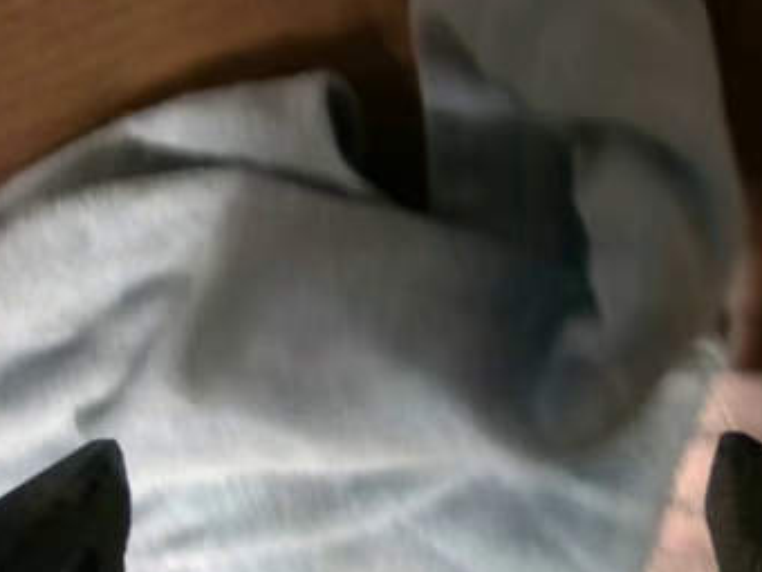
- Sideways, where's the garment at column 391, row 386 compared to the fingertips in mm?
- left 3 mm
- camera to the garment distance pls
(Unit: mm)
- 109 mm
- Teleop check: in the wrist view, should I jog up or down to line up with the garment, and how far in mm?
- up 5 mm
